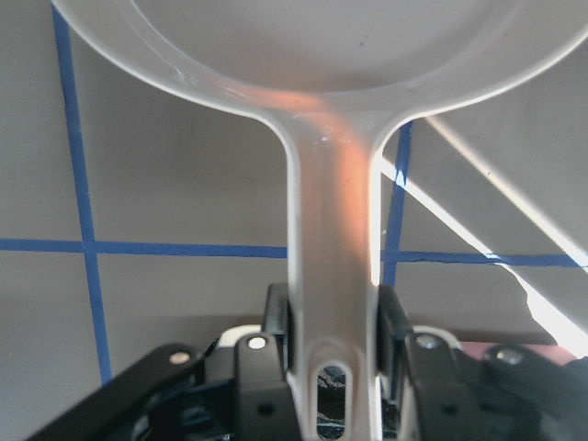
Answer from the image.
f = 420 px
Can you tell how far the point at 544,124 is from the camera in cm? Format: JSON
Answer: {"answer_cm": 31.6}
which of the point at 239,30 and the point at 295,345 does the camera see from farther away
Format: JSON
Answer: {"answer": "point at 239,30"}
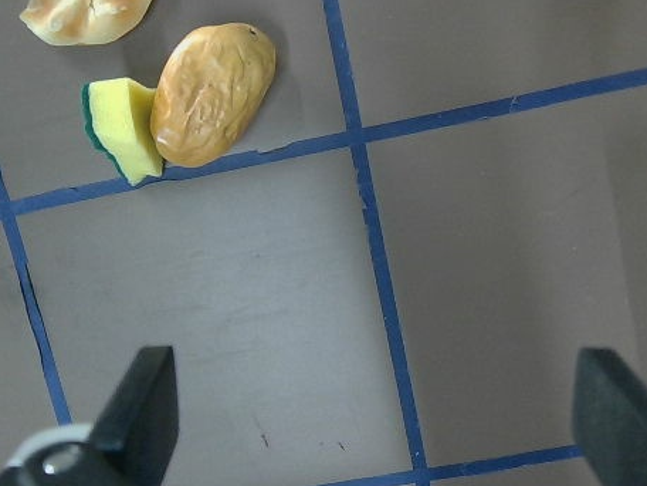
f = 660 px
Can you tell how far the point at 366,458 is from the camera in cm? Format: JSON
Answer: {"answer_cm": 44.7}
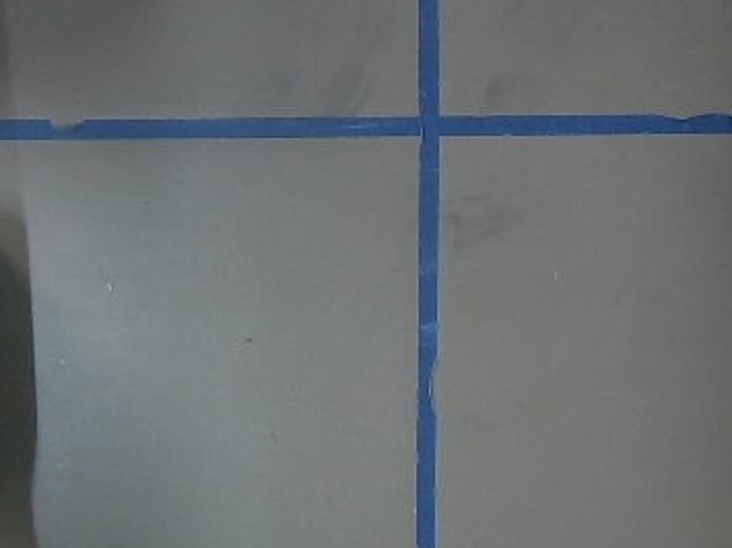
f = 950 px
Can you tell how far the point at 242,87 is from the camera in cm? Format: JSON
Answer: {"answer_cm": 47.6}
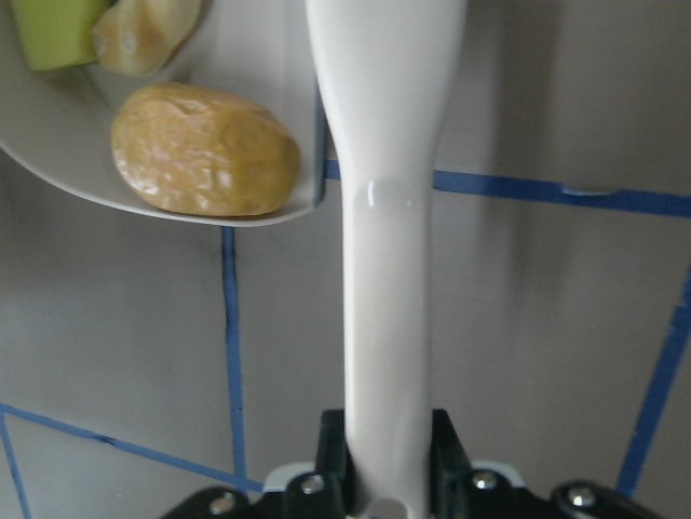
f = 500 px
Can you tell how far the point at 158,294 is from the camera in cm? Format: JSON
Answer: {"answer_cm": 33.2}
